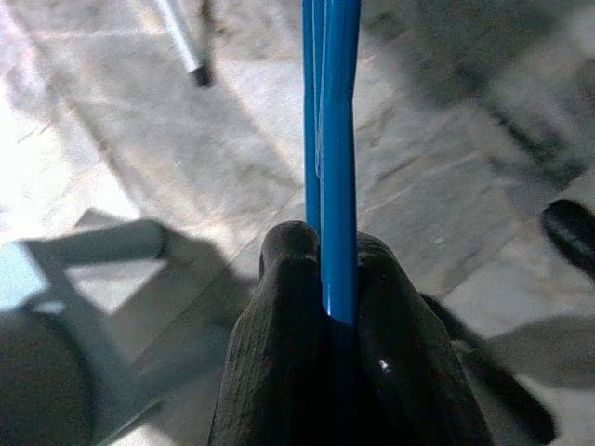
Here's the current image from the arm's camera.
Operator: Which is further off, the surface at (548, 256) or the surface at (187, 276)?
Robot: The surface at (187, 276).
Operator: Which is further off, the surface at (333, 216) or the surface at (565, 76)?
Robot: The surface at (565, 76).
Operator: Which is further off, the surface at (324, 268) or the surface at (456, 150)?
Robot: The surface at (456, 150).
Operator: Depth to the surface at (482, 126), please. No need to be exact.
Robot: 62 centimetres.
